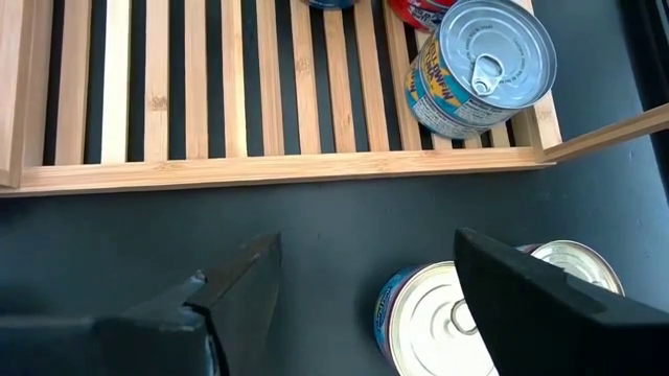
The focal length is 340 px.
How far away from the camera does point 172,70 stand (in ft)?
0.845

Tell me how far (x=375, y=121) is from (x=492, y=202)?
0.120 metres

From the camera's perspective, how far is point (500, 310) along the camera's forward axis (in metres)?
0.080

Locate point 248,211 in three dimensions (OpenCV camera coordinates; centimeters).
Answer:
(-6.2, 1.7, 24.9)

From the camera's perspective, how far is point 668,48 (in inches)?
13.35

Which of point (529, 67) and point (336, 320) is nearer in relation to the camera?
point (529, 67)

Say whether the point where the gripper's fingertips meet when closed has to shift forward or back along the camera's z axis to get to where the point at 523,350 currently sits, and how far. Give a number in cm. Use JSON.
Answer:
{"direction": "back", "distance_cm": 3.7}

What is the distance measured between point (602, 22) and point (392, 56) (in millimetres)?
242

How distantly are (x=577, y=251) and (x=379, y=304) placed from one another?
0.153m

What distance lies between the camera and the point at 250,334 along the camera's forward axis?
0.077 meters

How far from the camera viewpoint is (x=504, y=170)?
0.959 feet

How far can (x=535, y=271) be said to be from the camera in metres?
0.073

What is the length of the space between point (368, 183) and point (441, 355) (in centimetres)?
13.0

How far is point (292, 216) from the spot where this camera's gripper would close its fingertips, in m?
0.151

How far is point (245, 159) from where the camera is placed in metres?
0.238

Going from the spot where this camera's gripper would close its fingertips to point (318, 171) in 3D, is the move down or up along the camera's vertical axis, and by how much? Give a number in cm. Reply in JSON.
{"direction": "up", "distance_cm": 3.1}

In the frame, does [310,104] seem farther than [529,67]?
Yes

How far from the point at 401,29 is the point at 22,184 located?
0.298 meters

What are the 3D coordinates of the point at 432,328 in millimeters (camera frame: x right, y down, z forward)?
(64, 90, 216)

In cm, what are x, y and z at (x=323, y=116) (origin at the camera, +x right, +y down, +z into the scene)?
(-0.7, -5.8, 27.3)

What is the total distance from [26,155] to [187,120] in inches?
3.82

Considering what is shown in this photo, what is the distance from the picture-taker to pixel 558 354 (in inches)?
2.45

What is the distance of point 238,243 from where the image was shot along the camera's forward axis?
0.799 ft

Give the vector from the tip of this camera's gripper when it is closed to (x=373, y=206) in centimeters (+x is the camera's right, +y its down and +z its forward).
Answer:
(2.2, -0.5, 15.8)
